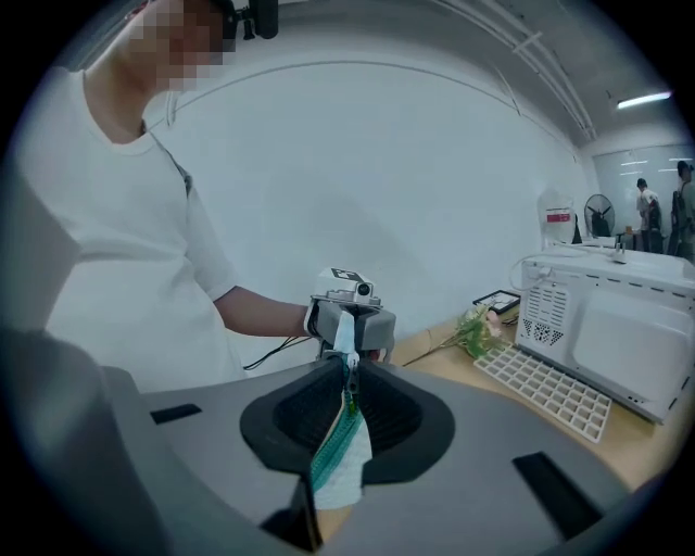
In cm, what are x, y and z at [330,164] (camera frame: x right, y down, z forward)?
(-8.0, -48.1, 59.6)

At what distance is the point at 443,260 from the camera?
724 millimetres

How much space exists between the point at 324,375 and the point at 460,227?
3.002ft

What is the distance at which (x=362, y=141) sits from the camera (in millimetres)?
595

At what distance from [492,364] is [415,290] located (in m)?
0.440

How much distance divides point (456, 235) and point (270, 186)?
0.877 metres

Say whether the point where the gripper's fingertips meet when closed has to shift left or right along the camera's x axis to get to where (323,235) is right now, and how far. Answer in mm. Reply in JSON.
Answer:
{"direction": "left", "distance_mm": 100}

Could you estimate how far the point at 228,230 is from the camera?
57.3 centimetres

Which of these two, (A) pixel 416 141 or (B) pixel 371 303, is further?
(A) pixel 416 141

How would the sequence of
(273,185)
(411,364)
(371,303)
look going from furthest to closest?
1. (273,185)
2. (411,364)
3. (371,303)

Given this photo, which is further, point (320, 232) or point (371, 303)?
point (320, 232)

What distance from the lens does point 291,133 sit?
546 millimetres

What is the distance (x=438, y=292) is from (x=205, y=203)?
1.143 metres

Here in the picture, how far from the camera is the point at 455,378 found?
33.9cm

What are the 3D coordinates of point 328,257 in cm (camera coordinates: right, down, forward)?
(-8.6, -9.0, 65.1)

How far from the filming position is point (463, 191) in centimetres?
69.5

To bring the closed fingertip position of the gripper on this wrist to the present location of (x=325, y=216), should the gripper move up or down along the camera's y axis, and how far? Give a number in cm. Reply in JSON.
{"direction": "up", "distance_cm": 30.8}

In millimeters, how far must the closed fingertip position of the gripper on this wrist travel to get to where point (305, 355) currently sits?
652

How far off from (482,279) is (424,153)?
0.739 metres

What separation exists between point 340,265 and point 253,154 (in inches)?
24.19

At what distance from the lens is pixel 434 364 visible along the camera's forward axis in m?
0.411

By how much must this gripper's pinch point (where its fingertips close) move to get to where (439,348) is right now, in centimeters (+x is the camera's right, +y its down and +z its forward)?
(29.6, 16.7, 36.6)

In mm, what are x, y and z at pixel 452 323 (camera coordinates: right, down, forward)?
(418, 175, 596)

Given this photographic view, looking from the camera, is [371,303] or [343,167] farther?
[343,167]

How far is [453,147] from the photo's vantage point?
655mm

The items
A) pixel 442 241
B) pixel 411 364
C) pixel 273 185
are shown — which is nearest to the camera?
pixel 411 364

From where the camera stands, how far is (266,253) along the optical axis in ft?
2.014
